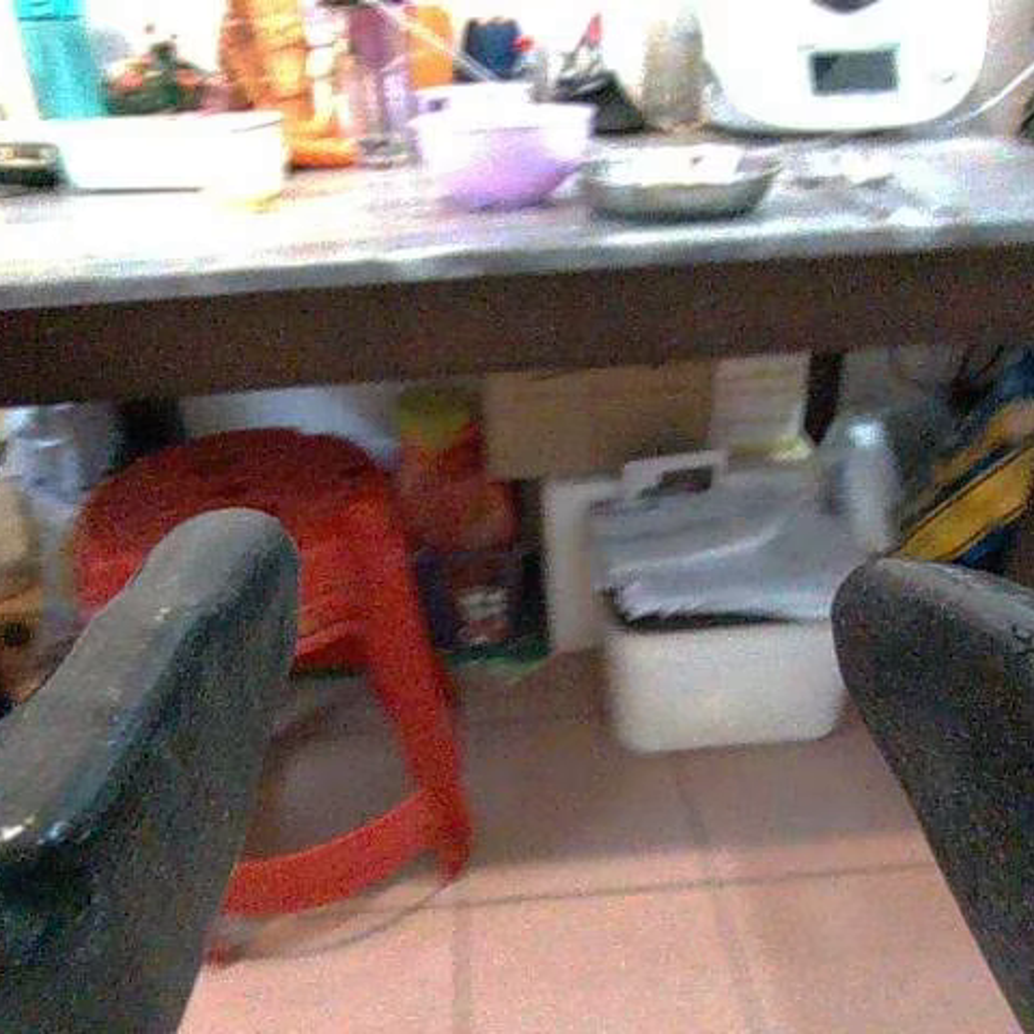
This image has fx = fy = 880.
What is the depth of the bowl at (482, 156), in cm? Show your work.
Real span ≈ 12.3 cm
Opposite edges: (423, 156), (584, 156)
Apparent span = 584 - 423 = 161 px
Distance = focal length × real span / apparent span = 880 × 12.3 / 161 = 67.2 cm
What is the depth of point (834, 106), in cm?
90.6
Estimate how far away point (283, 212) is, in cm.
73.8
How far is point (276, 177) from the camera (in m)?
0.783
